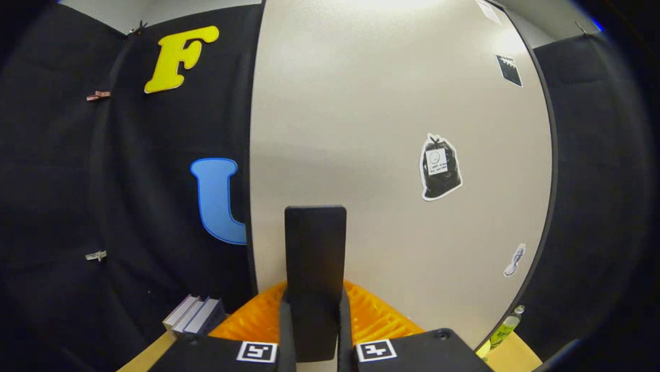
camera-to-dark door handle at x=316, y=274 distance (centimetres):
11.1
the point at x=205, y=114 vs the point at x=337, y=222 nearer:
point at x=337, y=222
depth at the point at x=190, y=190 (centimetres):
62.7
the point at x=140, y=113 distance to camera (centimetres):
56.3
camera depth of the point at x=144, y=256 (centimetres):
59.2
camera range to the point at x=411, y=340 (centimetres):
6.7
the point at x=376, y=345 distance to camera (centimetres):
6.7
